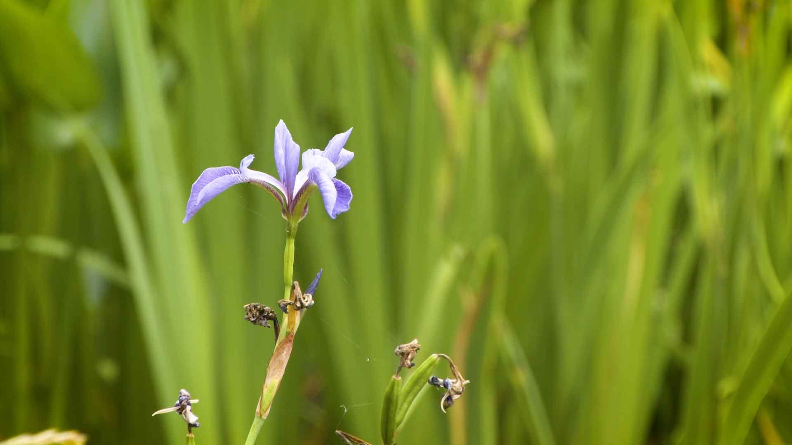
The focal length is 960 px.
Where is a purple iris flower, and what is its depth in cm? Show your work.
Position in the image: (288, 176)
Opposite edges: (190, 190), (350, 160)
Span in pixels = sqrt((350 - 190)^2 + (190 - 160)^2) = 163 px
Real span ≈ 6.9 cm
Depth = focal length * real span / span in pixels = 960 * 6.9 / 163 = 40.6 cm
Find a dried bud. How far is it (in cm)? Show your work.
Position in the image: (450, 384)
Opposite edges: (444, 412), (450, 357)
Span in pixels = sqrt((450 - 444)^2 + (412 - 357)^2) = 55 px
Real span ≈ 2.7 cm
Depth = focal length * real span / span in pixels = 960 * 2.7 / 55 = 47.1 cm
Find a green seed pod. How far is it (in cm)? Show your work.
Position in the image: (415, 387)
Opposite edges: (396, 430), (434, 354)
Span in pixels = sqrt((434 - 396)^2 + (430 - 354)^2) = 85 px
Real span ≈ 3.8 cm
Depth = focal length * real span / span in pixels = 960 * 3.8 / 85 = 42.9 cm
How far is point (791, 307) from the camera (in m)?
0.573
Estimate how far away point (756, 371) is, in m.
0.600
